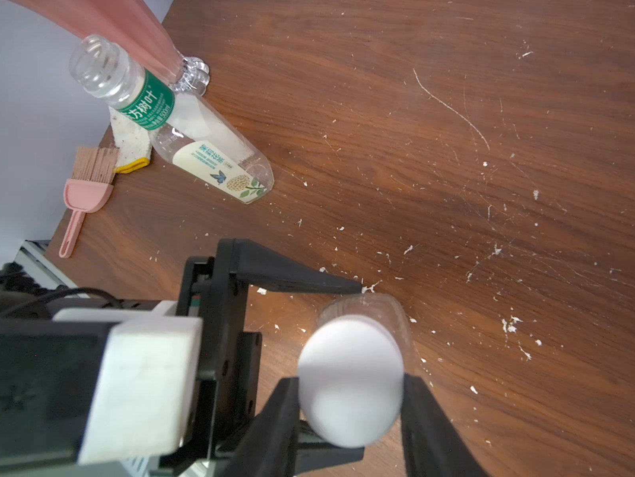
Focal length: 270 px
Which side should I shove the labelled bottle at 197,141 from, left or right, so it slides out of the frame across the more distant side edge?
left
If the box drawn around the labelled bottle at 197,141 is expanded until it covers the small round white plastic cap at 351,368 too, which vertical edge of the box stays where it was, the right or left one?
left
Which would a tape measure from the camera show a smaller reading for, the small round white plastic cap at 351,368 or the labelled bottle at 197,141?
the small round white plastic cap
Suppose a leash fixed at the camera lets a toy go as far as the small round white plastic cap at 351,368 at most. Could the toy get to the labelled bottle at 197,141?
no
